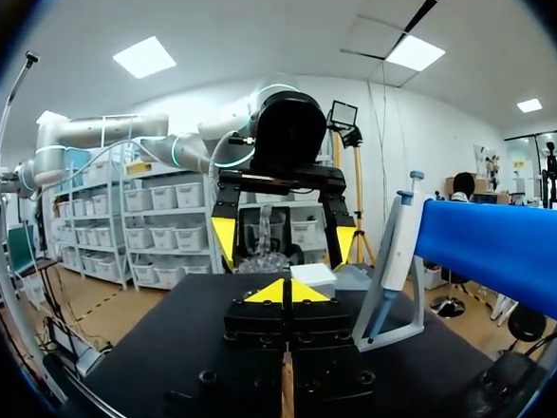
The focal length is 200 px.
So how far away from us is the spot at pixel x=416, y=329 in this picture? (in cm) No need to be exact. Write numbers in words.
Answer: twenty-seven centimetres
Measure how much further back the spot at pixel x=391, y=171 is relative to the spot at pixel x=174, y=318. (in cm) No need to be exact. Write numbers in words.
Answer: one hundred ninety-four centimetres
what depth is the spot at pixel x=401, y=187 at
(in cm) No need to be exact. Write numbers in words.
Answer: two hundred thirty-four centimetres
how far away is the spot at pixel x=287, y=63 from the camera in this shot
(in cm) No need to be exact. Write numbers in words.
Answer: one hundred ninety-six centimetres
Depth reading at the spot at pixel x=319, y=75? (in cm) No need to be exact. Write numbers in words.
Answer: two hundred twenty-four centimetres
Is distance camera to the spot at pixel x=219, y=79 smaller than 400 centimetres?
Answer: yes
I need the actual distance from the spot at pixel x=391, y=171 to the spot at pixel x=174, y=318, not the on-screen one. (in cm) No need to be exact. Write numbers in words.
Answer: two hundred seventy-two centimetres
